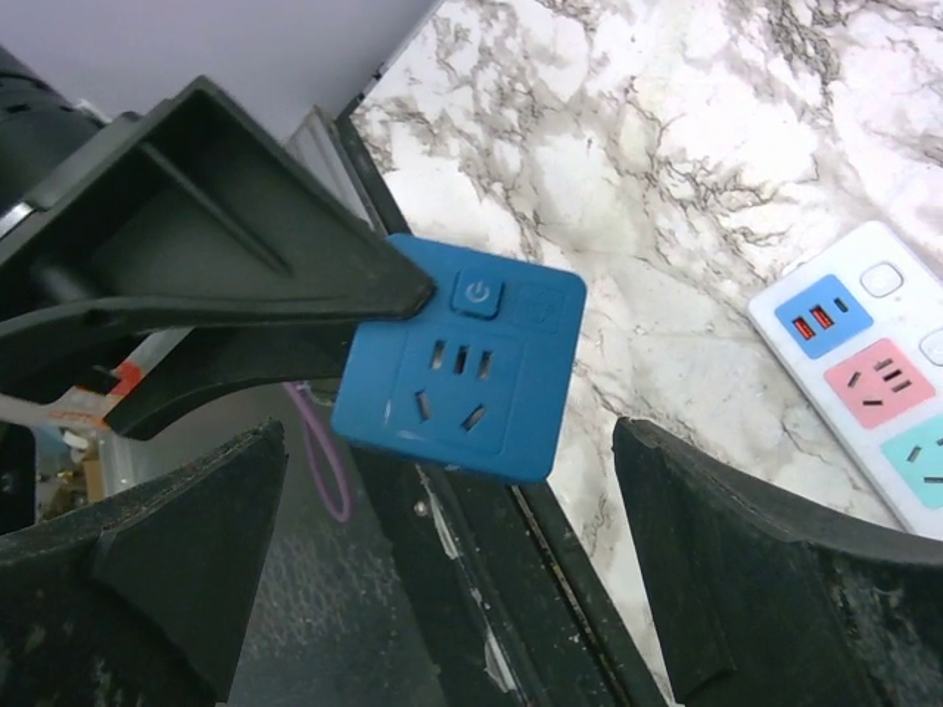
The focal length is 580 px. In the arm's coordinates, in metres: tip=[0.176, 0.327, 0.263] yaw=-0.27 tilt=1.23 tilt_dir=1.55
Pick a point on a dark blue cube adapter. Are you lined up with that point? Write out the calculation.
Dark blue cube adapter: at (457, 386)
Spot straight below the gripper: (453, 433)
Gap right in the picture: about 0.003 m
Gap up in the picture: about 0.012 m
Picture right, in the arm's axes = (cos(yaw), sin(yaw)) = (cos(-0.27), sin(-0.27)) = (0.964, -0.267)
Picture up, in the arm's axes = (-sin(yaw), cos(yaw)) = (0.267, 0.964)
Move = gap right * picture right + gap up * picture up = 0.003 * (0.964, -0.267) + 0.012 * (0.267, 0.964) = (0.006, 0.011) m
Goal = tip + move = (0.176, 0.327) + (0.006, 0.011) = (0.182, 0.338) m
Length of the move = sqrt(0.006^2 + 0.011^2) = 0.013 m
Lined up (within 0.02 m)? 0.013 < 0.02, so yes
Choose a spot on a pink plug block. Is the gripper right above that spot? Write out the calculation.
Pink plug block: at (878, 383)
Spot straight below the gripper: (453, 433)
Gap right in the picture: about 0.093 m
Gap up in the picture: about 0.040 m
Picture right, in the arm's axes = (cos(yaw), sin(yaw)) = (cos(-0.27), sin(-0.27)) = (0.964, -0.267)
Picture up, in the arm's axes = (-sin(yaw), cos(yaw)) = (0.267, 0.964)
Move = gap right * picture right + gap up * picture up = 0.093 * (0.964, -0.267) + 0.040 * (0.267, 0.964) = (0.100, 0.014) m
Goal = tip + move = (0.176, 0.327) + (0.100, 0.014) = (0.276, 0.341) m
Length of the move = sqrt(0.100^2 + 0.014^2) = 0.101 m
Lined up (within 0.02 m)? 0.101 >= 0.02, so no
